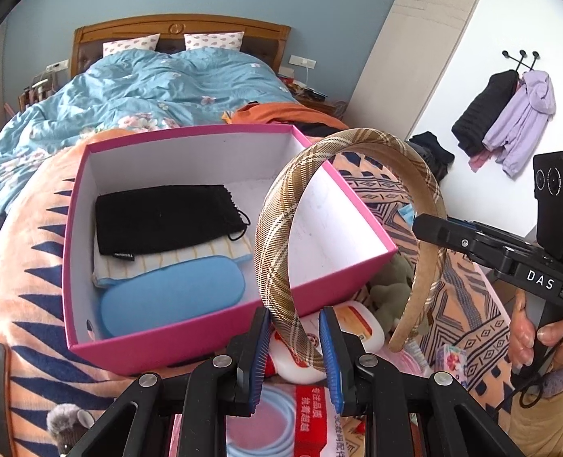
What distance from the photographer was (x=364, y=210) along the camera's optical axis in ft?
0.86

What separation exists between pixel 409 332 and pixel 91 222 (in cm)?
33.5

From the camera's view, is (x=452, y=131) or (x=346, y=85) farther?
(x=346, y=85)

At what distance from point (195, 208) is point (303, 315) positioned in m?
0.18

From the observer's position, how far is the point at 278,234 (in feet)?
0.34

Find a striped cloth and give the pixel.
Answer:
(198,255)

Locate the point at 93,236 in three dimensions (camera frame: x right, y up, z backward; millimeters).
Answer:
(-217, -4, -227)

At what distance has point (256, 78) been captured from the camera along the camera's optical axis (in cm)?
131.0

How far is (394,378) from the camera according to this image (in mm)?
63

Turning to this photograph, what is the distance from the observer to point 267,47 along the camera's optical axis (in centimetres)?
161.3

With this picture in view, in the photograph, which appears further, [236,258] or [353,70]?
[353,70]

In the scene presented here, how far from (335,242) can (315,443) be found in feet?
0.77

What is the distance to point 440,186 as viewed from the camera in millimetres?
1489

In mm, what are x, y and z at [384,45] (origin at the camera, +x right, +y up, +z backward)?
(910, 1752, -1712)

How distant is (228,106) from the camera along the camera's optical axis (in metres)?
0.95

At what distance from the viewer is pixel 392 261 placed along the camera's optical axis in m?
0.29

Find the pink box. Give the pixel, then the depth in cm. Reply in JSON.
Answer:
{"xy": [181, 344], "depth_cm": 15.9}

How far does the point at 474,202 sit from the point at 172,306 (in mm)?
1702

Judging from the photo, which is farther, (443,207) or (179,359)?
(179,359)
